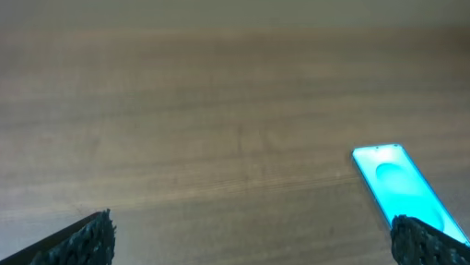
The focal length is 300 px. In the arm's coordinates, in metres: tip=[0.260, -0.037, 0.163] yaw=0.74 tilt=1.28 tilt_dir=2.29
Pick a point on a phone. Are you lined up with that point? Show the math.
Phone: pixel (405, 197)
Spot straight below the gripper: below the picture
Offset right in the picture: about 0.171 m
Offset up in the picture: about 0.137 m
Picture right, in the arm's axes = (cos(yaw), sin(yaw)) = (cos(0.74), sin(0.74)) = (0.738, 0.674)
Picture up, in the arm's axes = (-sin(yaw), cos(yaw)) = (-0.674, 0.738)
Move = offset right * picture right + offset up * picture up = 0.171 * (0.738, 0.674) + 0.137 * (-0.674, 0.738) = (0.034, 0.216) m
New position = tip + move = (0.260, -0.037) + (0.034, 0.216) = (0.294, 0.179) m
Length of the move = sqrt(0.034^2 + 0.216^2) = 0.219 m
Lined up (within 0.02 m)? 0.219 >= 0.02, so no
